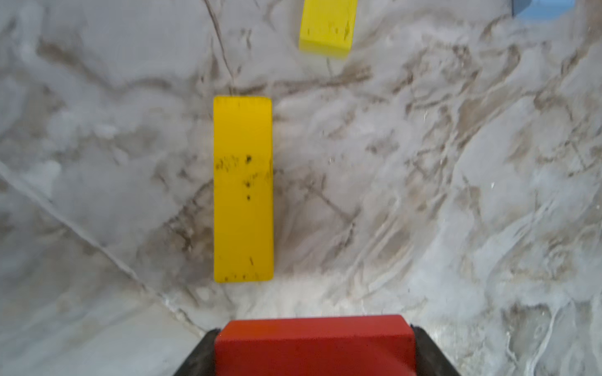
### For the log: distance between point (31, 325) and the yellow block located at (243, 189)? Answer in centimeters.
Approx. 12.7 cm

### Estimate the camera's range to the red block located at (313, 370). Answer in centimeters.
Approx. 7.9 cm

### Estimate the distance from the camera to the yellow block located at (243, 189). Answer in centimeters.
Approx. 14.5 cm

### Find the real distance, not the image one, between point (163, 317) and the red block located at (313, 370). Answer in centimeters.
Approx. 11.0 cm

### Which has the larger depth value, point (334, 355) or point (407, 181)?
Point (407, 181)

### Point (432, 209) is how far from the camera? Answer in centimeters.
Approx. 16.6 cm

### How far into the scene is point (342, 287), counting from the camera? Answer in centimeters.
Approx. 16.1 cm

